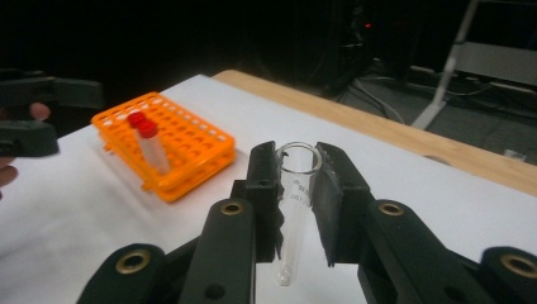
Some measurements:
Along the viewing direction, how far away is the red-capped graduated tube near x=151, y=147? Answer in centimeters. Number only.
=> 30.7
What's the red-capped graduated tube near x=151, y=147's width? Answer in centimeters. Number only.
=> 2.4
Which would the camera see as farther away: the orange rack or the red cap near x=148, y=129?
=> orange rack
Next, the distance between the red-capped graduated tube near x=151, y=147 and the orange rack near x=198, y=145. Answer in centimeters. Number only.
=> 8.5
